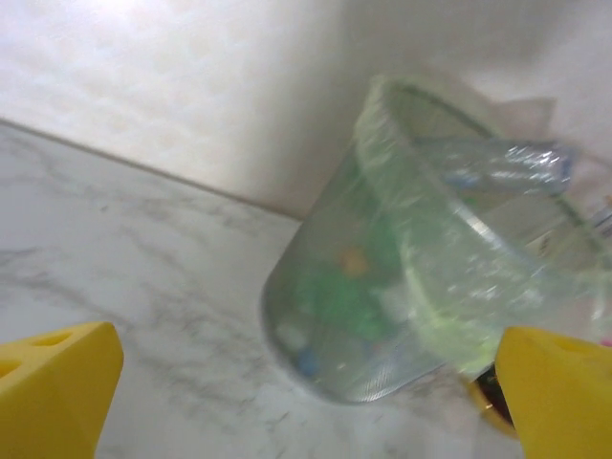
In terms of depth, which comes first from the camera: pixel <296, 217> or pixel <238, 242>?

pixel <238, 242>

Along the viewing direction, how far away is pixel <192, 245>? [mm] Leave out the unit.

476

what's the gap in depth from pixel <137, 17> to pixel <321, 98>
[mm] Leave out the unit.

84

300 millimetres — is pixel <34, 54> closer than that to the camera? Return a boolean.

false

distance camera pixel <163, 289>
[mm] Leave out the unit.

415

